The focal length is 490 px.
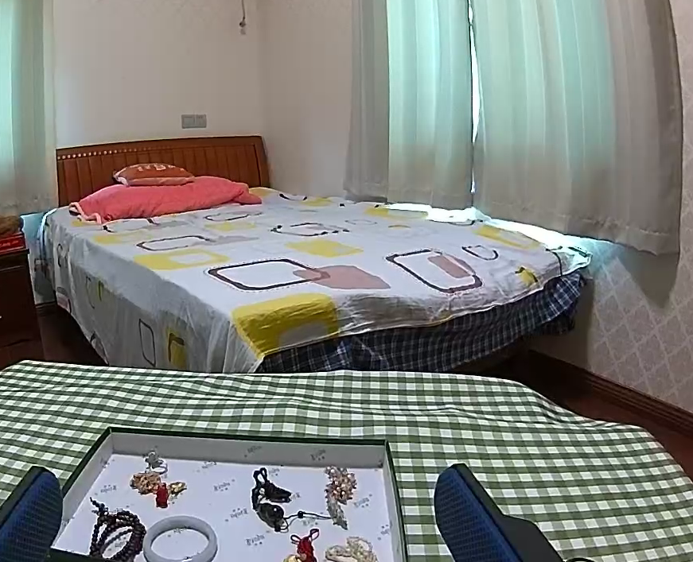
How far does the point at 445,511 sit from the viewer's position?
4.39 inches

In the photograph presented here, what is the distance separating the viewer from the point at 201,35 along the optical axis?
111.27 inches

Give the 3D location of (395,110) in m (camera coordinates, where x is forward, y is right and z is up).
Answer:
(2.199, 0.252, 0.796)

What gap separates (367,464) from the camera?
53.1 centimetres

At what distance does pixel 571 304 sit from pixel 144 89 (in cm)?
257.1

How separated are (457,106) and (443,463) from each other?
1.783 m

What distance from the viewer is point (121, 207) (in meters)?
2.178

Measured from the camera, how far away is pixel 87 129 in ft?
8.067

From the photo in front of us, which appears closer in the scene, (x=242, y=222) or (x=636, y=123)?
(x=636, y=123)

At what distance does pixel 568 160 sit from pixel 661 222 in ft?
1.338

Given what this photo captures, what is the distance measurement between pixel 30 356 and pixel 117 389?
1.651 m

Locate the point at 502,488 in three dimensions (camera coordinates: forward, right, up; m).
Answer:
(0.505, 0.187, -0.227)

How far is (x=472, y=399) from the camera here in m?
0.736

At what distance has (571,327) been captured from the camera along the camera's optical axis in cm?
179.7

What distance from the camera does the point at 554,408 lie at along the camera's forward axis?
2.430 feet

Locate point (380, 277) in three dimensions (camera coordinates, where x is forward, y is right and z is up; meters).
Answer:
(1.183, 0.083, 0.008)

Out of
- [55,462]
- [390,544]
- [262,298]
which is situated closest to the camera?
[390,544]

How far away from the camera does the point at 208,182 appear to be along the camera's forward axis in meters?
2.540

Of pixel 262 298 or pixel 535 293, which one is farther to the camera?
pixel 535 293

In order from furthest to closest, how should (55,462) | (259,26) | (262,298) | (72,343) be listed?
1. (259,26)
2. (72,343)
3. (262,298)
4. (55,462)

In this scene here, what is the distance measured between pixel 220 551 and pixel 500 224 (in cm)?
182.3

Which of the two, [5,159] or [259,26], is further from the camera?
[259,26]

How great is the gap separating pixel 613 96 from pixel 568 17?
336mm
